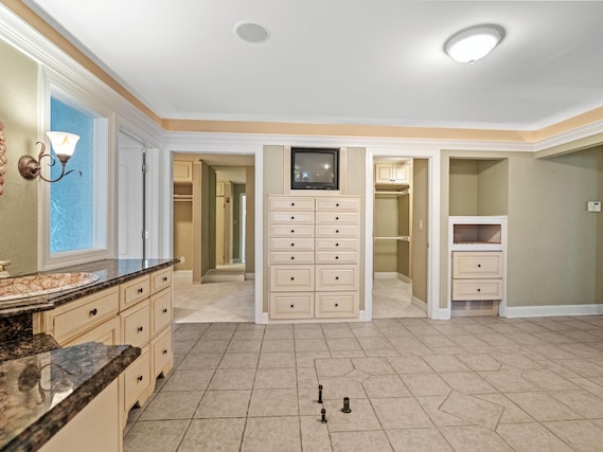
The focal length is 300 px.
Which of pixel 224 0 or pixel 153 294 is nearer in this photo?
pixel 224 0

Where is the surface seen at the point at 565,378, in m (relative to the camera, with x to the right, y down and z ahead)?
(2.08, 1.20, 2.29)

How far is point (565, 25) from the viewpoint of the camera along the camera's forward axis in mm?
1789

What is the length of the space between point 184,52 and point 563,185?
4.71 meters

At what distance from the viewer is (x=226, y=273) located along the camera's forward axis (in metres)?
6.71

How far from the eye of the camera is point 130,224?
3434 mm

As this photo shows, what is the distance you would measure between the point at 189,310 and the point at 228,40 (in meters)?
3.46

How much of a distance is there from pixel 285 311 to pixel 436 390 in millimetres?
1938

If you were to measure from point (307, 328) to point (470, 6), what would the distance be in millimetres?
3186

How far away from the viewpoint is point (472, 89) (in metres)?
2.70

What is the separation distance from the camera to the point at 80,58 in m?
2.24

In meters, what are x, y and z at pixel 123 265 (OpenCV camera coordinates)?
(-1.28, 0.28, 2.25)

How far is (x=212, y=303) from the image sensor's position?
467cm

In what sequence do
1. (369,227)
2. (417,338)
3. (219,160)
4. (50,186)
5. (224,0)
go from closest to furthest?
1. (224,0)
2. (50,186)
3. (417,338)
4. (369,227)
5. (219,160)

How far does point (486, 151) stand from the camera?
3882 millimetres

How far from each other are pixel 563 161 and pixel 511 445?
3860mm

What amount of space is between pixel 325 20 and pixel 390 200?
201 inches

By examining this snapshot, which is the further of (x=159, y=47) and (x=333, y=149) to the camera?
(x=333, y=149)

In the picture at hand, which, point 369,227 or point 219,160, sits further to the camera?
point 219,160

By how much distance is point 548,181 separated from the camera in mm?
3895

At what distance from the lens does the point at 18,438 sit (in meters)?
0.46

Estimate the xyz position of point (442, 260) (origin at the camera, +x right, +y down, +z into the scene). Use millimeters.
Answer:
(1853, 458, 3886)

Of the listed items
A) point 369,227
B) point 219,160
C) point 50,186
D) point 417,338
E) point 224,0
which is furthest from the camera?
point 219,160
